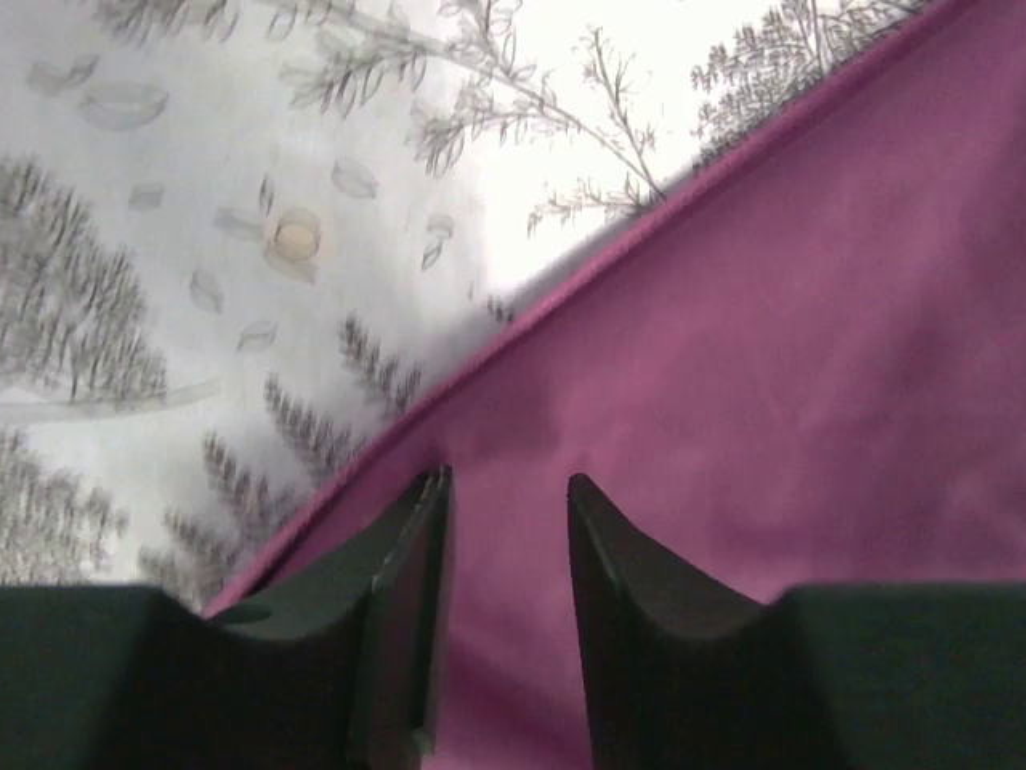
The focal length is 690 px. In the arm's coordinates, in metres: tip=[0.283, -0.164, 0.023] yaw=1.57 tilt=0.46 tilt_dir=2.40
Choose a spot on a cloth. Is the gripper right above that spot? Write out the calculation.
Cloth: at (803, 369)
Where the gripper would land: (493, 455)
Error right in the image ≈ 0.079 m
Error up in the image ≈ 0.011 m
Image right, in the arm's axes = (cos(yaw), sin(yaw)) = (cos(1.57), sin(1.57)) = (0.001, 1.000)
Image up, in the arm's axes = (-sin(yaw), cos(yaw)) = (-1.000, 0.001)
Move = error right × image right + error up × image up = 0.079 × (0.001, 1.000) + 0.011 × (-1.000, 0.001) = (-0.011, 0.079) m
Goal = tip + move = (0.283, -0.164) + (-0.011, 0.079) = (0.272, -0.085) m
Distance to move = √((-0.011)² + 0.079²) = 0.080 m
Lined up (within 0.02 m)? 0.080 ≥ 0.02, so no
